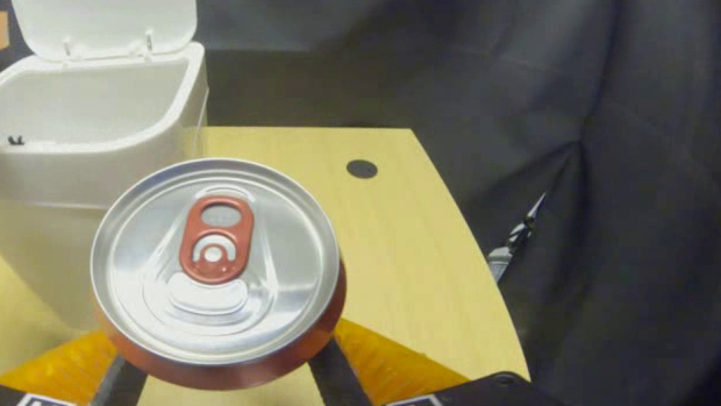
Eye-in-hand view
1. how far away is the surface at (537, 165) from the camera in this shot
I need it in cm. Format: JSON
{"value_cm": 80.3}
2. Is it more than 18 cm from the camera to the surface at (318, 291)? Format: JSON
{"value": false}
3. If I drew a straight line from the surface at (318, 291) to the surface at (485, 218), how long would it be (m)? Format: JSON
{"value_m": 0.889}
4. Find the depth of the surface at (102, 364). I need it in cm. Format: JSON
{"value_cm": 8.4}
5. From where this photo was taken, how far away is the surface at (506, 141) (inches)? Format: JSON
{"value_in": 29.9}
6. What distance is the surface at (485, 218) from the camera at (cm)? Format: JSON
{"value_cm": 91.8}
